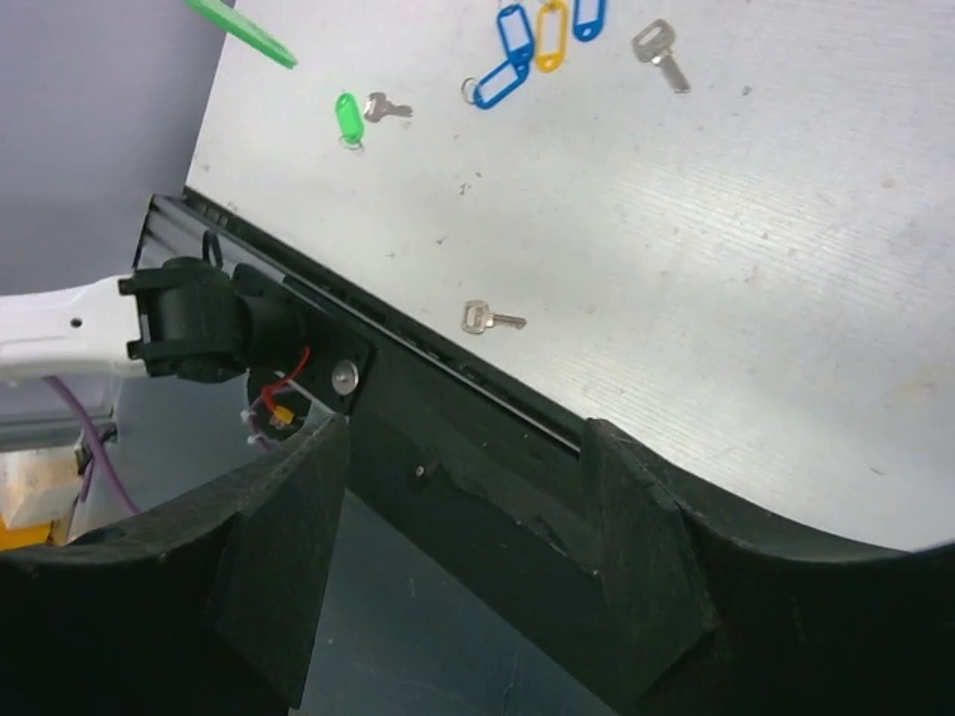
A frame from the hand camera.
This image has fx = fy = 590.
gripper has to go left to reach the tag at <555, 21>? no
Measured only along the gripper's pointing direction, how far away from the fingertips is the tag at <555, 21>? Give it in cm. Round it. approx. 36 cm
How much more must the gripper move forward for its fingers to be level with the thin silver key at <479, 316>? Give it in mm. approx. 222 mm
